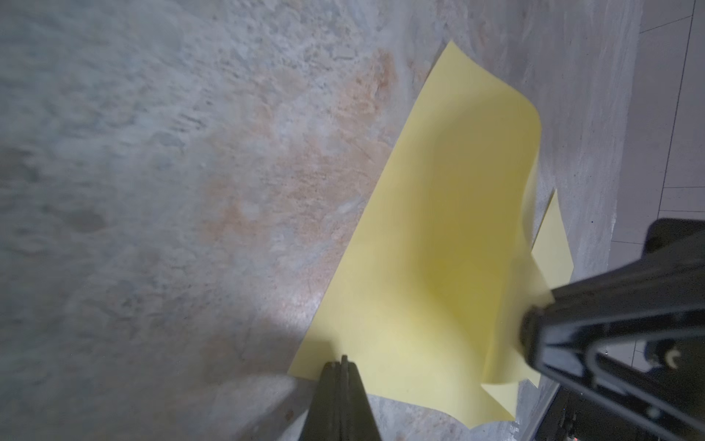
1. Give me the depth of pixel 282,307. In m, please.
0.076 meters.
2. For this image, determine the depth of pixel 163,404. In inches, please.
2.4 inches.
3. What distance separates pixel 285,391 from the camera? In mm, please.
80 millimeters.
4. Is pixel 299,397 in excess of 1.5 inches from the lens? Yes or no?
Yes.
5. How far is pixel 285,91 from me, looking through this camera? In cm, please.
7.0 centimeters.
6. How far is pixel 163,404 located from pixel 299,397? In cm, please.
3.9 centimeters.
